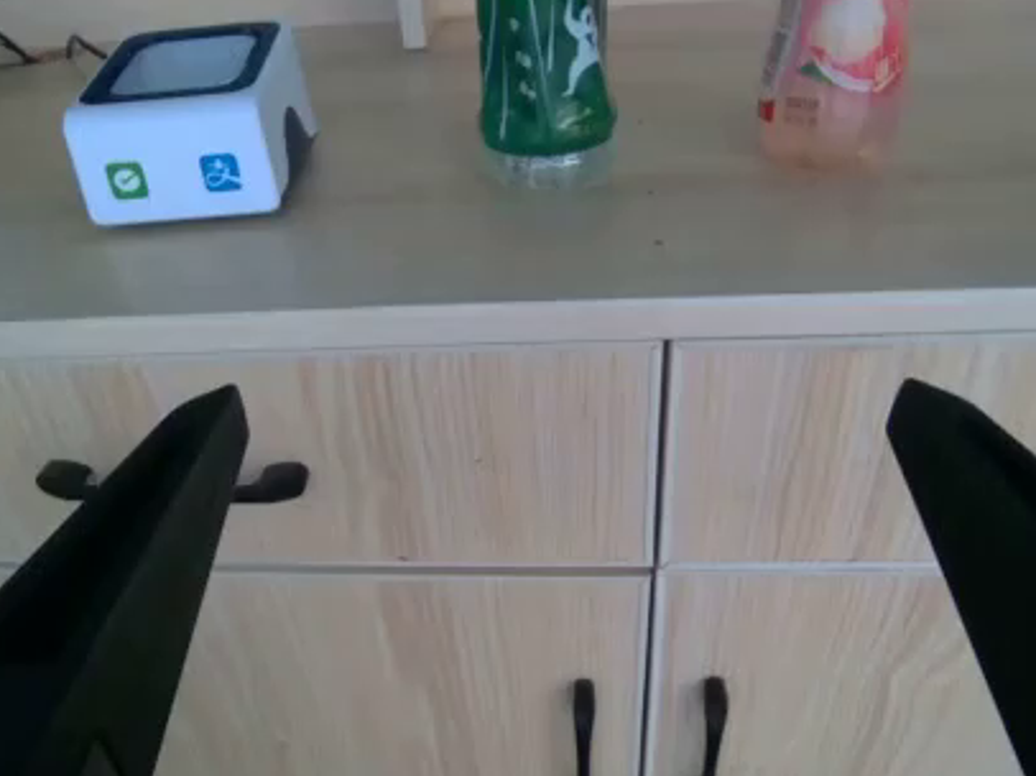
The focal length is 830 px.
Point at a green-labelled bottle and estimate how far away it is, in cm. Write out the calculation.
Location: (544, 72)
Edge pixels: (481, 78), (606, 73)
Size in pixels = √((606 − 481)² + (78 − 73)²) = 125 px
Actual size ≈ 5.9 cm
Depth = focal length × actual size ÷ size in pixels = 830 × 5.9 ÷ 125 = 39.2 cm
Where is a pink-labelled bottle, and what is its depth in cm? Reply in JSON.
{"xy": [838, 72], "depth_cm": 38.8}
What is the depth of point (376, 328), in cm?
35.6
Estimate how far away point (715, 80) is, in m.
0.523
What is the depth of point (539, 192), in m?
0.409
